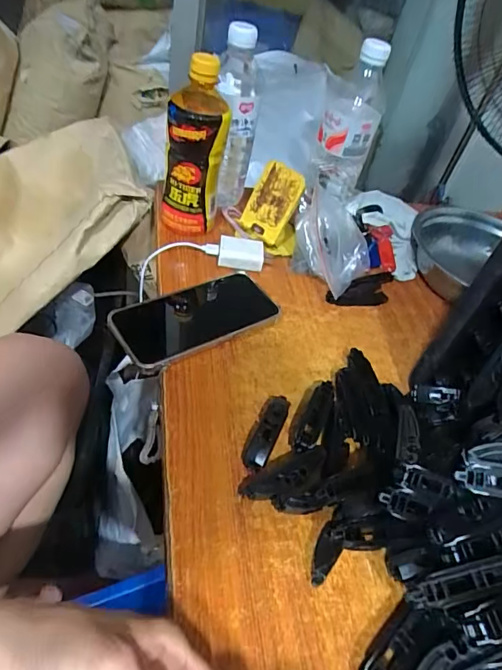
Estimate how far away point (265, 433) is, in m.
0.387
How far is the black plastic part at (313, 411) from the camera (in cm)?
41.4
